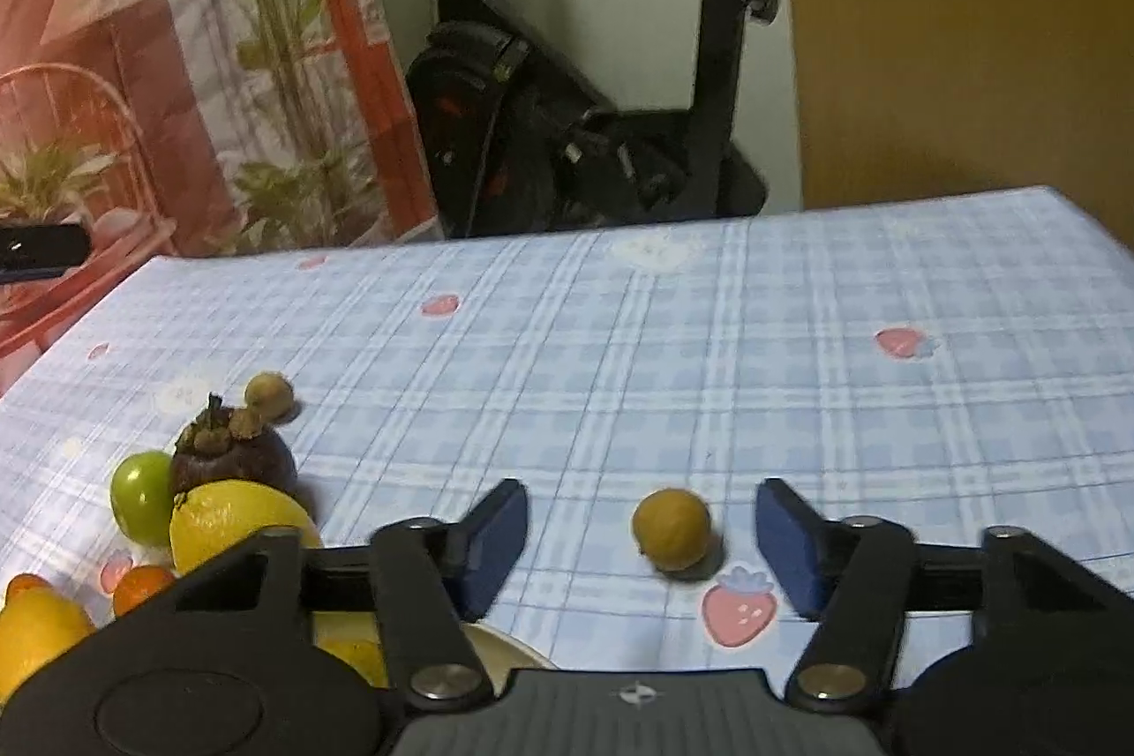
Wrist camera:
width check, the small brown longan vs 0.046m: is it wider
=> No
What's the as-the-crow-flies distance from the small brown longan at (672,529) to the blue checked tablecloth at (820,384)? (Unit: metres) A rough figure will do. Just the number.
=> 0.11
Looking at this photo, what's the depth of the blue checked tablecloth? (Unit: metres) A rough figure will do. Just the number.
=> 0.28
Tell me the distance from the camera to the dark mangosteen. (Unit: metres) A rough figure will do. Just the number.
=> 0.22
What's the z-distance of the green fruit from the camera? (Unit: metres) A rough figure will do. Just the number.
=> 0.22
